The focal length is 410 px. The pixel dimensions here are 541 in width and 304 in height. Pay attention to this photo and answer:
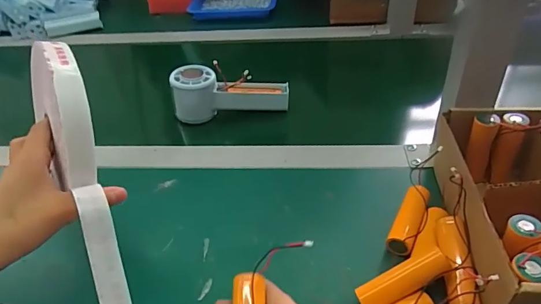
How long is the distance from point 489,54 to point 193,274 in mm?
322

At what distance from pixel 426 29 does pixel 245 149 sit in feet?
1.404

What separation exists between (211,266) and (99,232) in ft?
0.380

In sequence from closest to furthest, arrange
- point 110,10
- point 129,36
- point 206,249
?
1. point 206,249
2. point 129,36
3. point 110,10

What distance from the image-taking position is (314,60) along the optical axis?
736 millimetres

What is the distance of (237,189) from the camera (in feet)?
1.424

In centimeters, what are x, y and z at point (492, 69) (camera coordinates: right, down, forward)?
(19.7, -7.3, 36.0)

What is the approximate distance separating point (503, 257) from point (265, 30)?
587 mm

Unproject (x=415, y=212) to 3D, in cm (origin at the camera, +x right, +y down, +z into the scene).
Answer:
(13.0, 5.5, 36.5)

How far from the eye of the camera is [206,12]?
0.811 m

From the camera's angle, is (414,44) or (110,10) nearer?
(414,44)

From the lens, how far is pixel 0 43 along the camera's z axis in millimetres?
787

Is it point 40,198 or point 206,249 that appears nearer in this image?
point 40,198

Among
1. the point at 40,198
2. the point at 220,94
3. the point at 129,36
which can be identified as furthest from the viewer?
the point at 129,36

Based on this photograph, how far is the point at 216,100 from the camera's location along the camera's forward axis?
524mm

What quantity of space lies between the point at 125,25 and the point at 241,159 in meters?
0.494

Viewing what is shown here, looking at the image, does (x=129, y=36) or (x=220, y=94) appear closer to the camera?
(x=220, y=94)

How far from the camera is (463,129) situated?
15.41 inches

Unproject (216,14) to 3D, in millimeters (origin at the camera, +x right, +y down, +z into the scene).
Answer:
(-107, -273, 807)

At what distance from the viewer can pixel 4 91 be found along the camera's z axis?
116.1cm

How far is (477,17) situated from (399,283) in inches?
9.00

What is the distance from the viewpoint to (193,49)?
76.6 cm

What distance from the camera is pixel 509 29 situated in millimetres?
338
